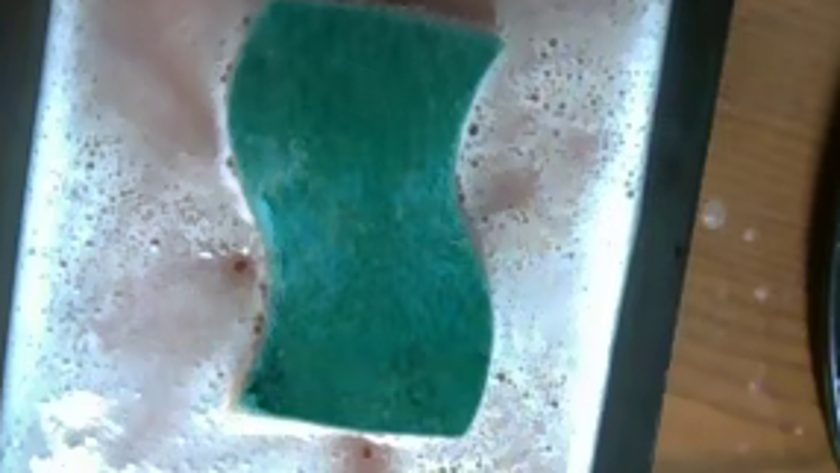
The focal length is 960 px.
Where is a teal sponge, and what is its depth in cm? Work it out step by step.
Location: (371, 215)
Endpoints: (353, 428), (366, 5)
Apparent size = √((366 − 353)² + (428 − 5)²) = 423 px
True size ≈ 11.3 cm
Distance = focal length × true size ÷ apparent size = 960 × 11.3 ÷ 423 = 25.6 cm
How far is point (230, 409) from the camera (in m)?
0.274
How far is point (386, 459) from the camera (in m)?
0.284
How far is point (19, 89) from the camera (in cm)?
24.6
